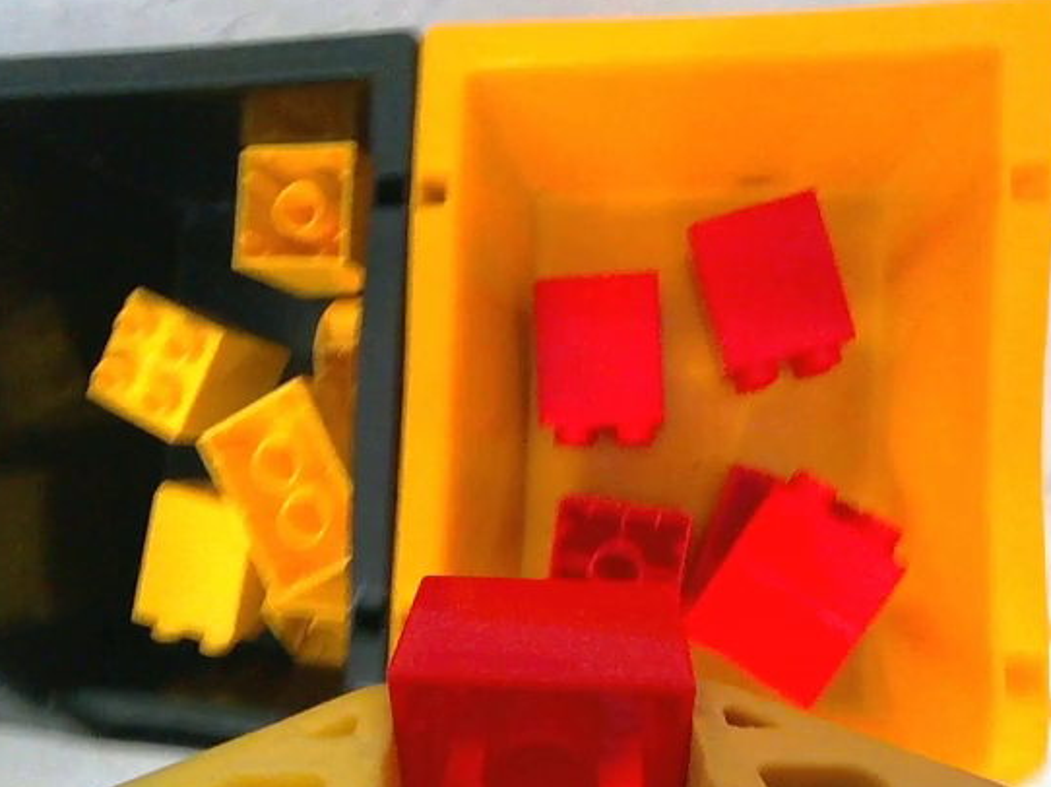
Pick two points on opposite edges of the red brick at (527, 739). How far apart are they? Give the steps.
Physical size ~ 3.0 cm
Endpoints: (394, 739), (689, 739)
Apparent size = 689 - 394 = 295 px
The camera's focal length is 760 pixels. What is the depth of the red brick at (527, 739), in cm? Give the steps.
Depth = focal length * physical size / apparent size = 760 * 3.0 / 295 = 7.7 cm
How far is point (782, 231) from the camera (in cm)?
18.6
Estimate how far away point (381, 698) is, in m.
0.085
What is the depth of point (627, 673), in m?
0.074
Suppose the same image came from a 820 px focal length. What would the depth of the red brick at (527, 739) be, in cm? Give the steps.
Depth = focal length * physical size / apparent size = 820 * 3.0 / 295 = 8.3 cm
